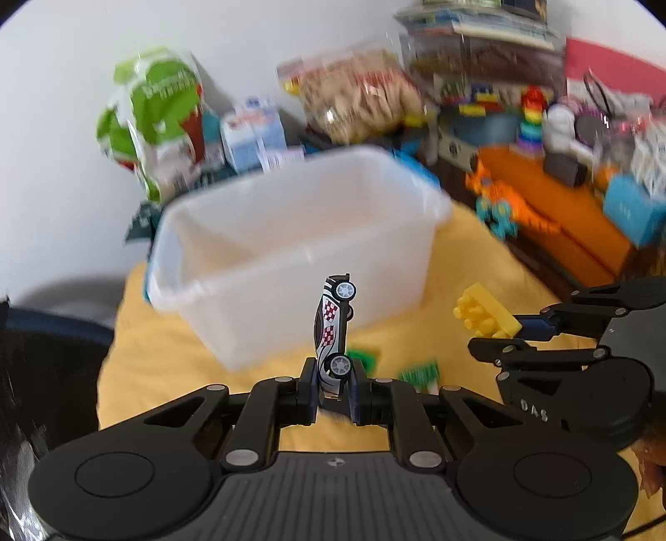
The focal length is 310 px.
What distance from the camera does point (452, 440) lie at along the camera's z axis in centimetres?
7.7

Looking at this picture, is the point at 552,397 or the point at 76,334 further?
the point at 76,334

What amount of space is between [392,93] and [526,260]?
0.36 m

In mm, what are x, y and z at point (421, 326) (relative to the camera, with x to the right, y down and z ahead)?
(94, 33, 324)

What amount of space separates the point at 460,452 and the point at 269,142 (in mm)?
534

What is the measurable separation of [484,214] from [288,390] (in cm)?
45.9

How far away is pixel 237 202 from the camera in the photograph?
0.35 meters

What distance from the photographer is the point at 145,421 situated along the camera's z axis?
0.224ft

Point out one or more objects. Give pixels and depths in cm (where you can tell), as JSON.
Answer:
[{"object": "yellow cloth", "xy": [167, 358], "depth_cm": 33.6}, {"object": "orange dinosaur toy", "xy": [508, 204], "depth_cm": 39.8}, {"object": "white toy car", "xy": [333, 329], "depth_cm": 14.2}, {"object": "white plastic bin", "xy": [291, 250]}]

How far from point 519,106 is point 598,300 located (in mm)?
555

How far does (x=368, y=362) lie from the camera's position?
288mm

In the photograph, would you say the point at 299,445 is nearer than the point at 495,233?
Yes

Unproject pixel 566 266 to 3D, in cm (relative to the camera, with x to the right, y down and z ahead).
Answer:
(35.0, -4.3, 36.8)

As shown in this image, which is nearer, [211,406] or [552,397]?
[211,406]

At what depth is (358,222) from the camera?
1.374 ft

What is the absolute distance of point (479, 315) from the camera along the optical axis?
8.14 inches

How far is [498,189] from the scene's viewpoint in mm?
410

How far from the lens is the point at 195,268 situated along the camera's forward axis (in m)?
0.35
